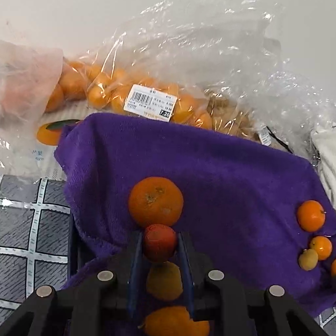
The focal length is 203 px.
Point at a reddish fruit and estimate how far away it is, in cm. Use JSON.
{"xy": [159, 243], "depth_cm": 11.1}
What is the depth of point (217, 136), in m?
0.207
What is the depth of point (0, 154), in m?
0.139
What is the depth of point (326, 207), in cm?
22.4
